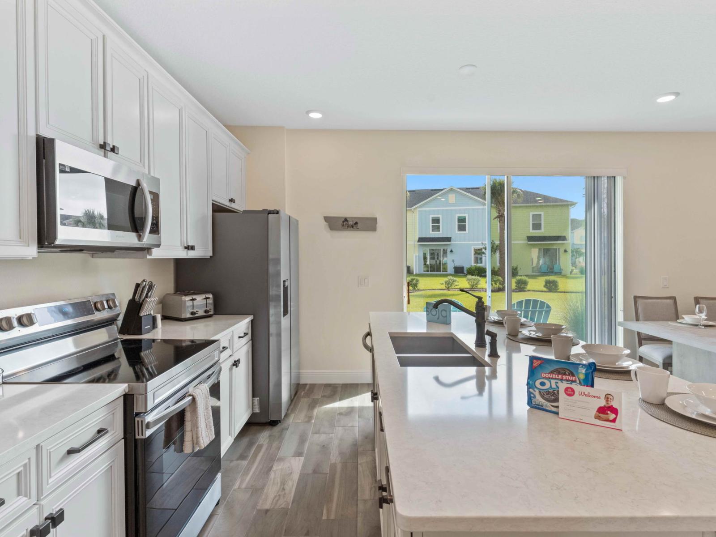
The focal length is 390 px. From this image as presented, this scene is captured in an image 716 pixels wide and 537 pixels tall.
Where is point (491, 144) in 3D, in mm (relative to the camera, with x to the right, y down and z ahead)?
(1365, -1269, 4043)

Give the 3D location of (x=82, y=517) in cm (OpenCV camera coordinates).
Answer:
(-81, 74, 117)

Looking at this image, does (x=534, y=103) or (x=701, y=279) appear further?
(x=701, y=279)

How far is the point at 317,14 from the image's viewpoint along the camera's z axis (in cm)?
208

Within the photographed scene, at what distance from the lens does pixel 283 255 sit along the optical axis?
3152mm

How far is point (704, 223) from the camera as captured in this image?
4066mm

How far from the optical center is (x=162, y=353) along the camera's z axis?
70.6 inches

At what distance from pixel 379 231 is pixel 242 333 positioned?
6.01 ft

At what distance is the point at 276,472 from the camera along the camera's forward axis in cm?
236

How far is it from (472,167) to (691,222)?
2325mm

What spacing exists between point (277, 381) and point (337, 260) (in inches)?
55.5

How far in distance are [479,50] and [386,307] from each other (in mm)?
2416

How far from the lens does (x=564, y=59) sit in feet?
8.36

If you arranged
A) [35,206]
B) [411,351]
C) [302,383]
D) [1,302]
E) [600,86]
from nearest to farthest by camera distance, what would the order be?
[35,206] < [1,302] < [411,351] < [600,86] < [302,383]

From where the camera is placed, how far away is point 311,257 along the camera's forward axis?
13.1 ft

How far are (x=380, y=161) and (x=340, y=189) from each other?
0.50 m

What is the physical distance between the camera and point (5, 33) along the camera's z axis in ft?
4.11

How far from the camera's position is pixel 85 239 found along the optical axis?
5.03ft

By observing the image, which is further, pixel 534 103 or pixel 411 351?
pixel 534 103

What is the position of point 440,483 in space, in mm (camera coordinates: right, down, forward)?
(152, 397, 728)

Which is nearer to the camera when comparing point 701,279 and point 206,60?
point 206,60

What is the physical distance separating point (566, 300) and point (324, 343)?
2.61 meters

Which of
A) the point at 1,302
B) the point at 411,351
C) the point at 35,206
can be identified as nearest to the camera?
the point at 35,206
